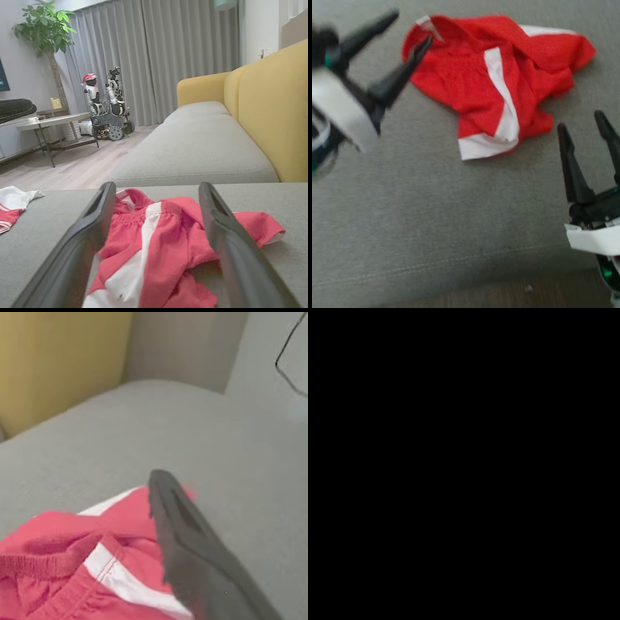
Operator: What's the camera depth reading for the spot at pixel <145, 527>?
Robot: 0.338 metres
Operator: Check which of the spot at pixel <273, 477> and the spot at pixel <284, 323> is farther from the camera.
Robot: The spot at pixel <284, 323>
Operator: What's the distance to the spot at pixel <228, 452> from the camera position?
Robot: 0.555 metres
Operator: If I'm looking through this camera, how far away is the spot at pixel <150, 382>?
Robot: 0.763 metres
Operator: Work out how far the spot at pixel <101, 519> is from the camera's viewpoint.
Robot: 0.337 metres
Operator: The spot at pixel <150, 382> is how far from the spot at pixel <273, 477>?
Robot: 0.329 metres
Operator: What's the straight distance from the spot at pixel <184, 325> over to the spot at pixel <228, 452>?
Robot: 0.363 metres
